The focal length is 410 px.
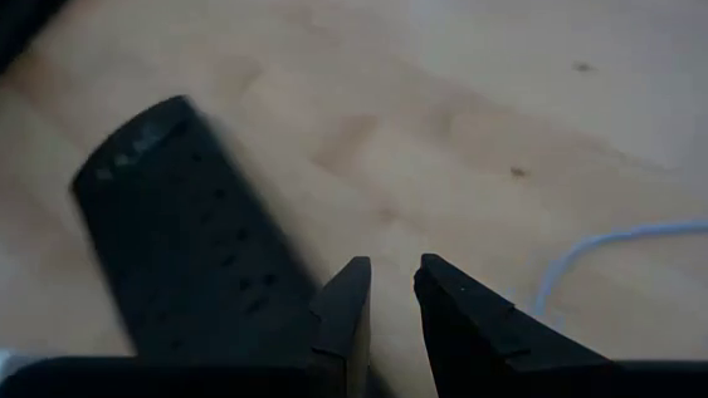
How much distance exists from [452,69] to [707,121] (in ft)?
0.40

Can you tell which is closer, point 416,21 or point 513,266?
point 513,266

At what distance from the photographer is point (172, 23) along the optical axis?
0.32 metres

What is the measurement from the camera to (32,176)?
1.004 ft

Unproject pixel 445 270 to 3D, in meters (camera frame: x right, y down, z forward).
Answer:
(0.021, 0.016, 0.093)

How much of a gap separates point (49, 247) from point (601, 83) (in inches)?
14.03

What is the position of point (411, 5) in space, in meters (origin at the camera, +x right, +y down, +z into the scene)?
(0.037, -0.123, 0.258)

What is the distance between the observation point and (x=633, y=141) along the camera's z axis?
191mm

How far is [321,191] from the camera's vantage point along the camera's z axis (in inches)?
9.11

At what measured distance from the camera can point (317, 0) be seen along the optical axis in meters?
0.28

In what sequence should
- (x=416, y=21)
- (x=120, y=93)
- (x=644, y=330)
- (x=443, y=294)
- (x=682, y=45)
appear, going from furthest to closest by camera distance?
(x=120, y=93) → (x=416, y=21) → (x=682, y=45) → (x=644, y=330) → (x=443, y=294)

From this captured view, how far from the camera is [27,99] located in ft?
1.11

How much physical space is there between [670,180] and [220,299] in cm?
21.5

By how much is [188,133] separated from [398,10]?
152mm

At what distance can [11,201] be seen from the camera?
0.30 m

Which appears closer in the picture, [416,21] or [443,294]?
[443,294]

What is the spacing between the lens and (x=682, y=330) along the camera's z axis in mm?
161

